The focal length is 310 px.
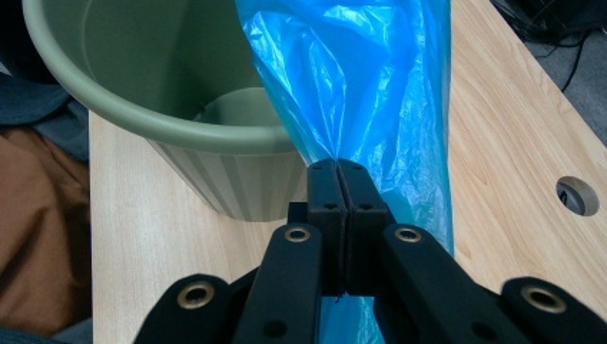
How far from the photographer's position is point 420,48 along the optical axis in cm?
15.0

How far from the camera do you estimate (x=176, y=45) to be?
27.5 centimetres

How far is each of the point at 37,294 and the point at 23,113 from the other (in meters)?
0.22

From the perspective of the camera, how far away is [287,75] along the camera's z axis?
0.447 feet

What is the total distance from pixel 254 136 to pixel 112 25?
15.5cm

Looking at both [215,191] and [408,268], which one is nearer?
[408,268]

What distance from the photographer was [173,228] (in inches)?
11.79

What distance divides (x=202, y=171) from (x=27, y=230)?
0.21 m

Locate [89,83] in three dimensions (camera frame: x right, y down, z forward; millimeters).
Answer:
(-86, -35, 124)

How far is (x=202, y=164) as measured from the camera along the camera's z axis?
0.562 feet

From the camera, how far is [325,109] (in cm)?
13.2

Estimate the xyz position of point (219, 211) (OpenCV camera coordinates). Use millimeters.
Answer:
(-80, 38, 298)

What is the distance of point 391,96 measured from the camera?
0.461 ft

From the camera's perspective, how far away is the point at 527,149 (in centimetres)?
38.2

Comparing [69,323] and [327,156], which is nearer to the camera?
[327,156]

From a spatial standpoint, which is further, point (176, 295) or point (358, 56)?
point (358, 56)

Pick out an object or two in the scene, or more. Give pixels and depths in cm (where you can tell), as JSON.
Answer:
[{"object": "bucket", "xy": [163, 108]}, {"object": "bag", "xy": [358, 86], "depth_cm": 14.0}]

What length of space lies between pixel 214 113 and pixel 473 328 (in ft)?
1.13
